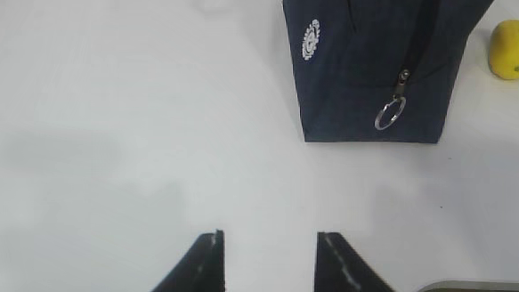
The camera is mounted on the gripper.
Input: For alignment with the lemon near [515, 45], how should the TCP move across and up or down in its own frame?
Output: right by 25 centimeters, up by 1 centimeter
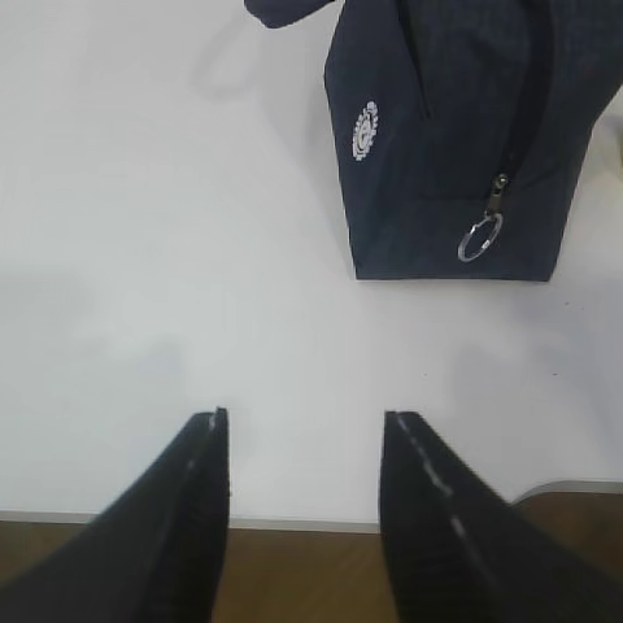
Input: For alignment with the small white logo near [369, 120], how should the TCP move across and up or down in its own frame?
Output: right by 4 centimeters, up by 3 centimeters
